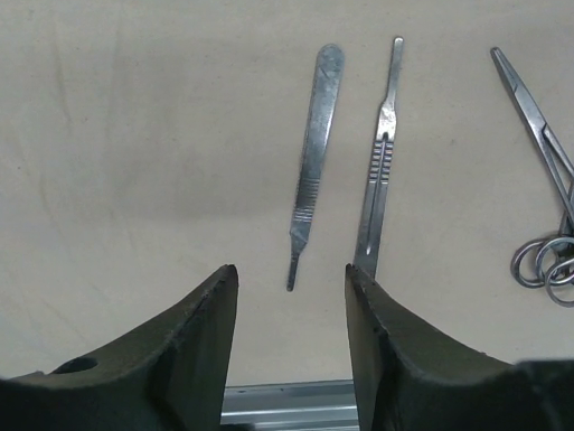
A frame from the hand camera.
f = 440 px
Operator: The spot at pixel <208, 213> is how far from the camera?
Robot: about 0.220 metres
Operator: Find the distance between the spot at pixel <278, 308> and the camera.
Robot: about 0.242 metres
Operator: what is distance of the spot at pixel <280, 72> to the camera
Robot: about 0.189 metres
